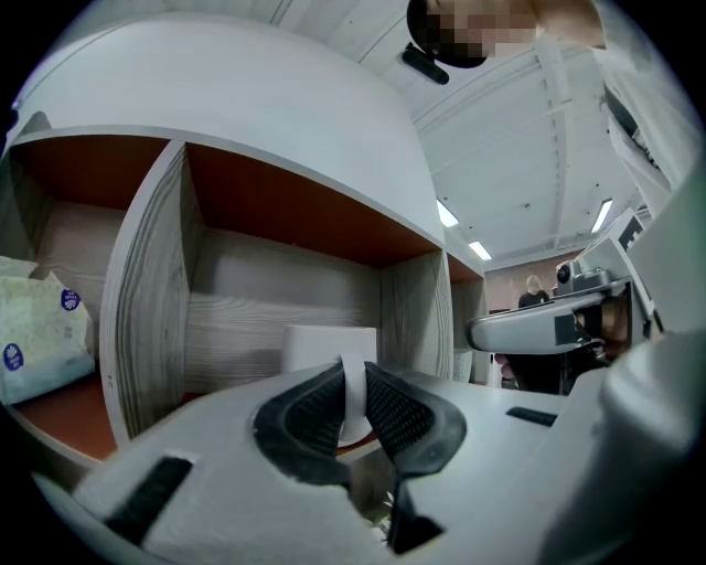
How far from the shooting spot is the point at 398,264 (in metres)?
0.295

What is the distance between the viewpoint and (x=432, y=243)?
0.701 ft

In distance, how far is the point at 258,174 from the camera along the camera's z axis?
10.4 centimetres

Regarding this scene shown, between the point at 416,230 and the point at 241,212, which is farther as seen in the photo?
the point at 416,230

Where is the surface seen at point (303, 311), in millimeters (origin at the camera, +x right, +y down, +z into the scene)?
(-71, 41, 227)

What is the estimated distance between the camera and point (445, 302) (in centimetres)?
21.4

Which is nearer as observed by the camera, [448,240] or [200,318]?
[200,318]

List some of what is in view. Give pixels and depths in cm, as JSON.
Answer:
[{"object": "cup", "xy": [330, 345], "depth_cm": 11.7}]

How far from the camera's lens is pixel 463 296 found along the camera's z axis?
412 millimetres

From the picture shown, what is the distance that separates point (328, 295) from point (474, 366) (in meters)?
0.425

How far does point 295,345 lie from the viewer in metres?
0.115

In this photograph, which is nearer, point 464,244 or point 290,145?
point 290,145

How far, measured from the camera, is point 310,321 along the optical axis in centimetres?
23.1

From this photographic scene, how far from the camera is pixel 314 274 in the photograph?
0.247m

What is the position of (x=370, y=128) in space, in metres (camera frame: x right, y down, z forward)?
(0.053, -0.515, 0.438)

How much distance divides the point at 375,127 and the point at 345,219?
573 mm

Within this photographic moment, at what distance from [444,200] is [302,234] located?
2.736 meters
